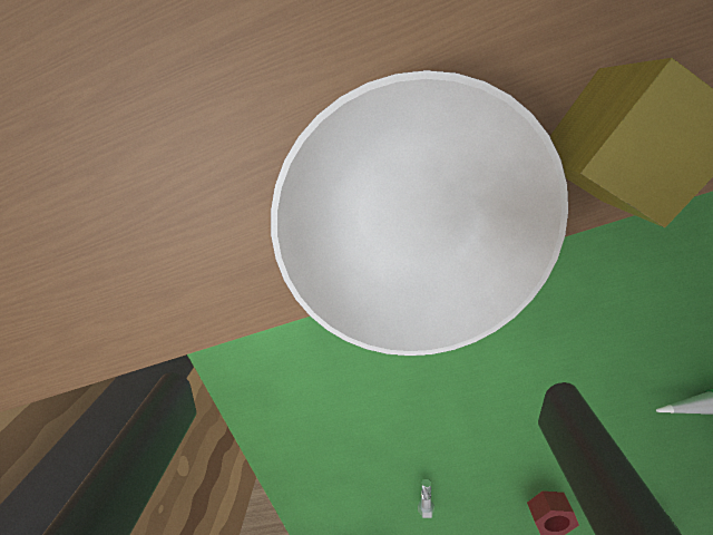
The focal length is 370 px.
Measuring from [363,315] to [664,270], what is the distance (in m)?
0.191

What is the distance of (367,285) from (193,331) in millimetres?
129

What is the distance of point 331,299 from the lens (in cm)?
21.5

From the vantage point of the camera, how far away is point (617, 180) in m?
0.164

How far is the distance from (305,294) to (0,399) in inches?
11.00

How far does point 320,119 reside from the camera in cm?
16.4

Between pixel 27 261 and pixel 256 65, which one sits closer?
pixel 256 65

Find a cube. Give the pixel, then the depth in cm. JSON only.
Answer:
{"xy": [640, 138], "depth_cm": 15.7}

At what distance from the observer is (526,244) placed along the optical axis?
200mm

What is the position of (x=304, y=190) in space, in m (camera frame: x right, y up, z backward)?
(-0.027, 0.040, -0.195)

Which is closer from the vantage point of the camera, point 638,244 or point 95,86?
point 95,86

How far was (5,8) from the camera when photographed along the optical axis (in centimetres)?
18.7

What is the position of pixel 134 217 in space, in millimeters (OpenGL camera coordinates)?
(-136, 30, -229)

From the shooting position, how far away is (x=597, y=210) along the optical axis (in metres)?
0.220

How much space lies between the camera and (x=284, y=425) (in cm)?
29.6

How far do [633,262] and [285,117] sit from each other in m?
0.227

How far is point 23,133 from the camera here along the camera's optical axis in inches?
8.31

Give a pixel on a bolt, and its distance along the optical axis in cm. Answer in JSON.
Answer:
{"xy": [426, 501], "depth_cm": 31.2}

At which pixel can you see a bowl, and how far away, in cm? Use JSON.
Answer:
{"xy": [419, 213], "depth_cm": 22.0}

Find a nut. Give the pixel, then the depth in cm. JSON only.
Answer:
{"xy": [552, 507], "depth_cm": 30.5}

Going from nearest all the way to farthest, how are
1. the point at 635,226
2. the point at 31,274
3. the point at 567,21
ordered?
the point at 567,21 < the point at 635,226 < the point at 31,274
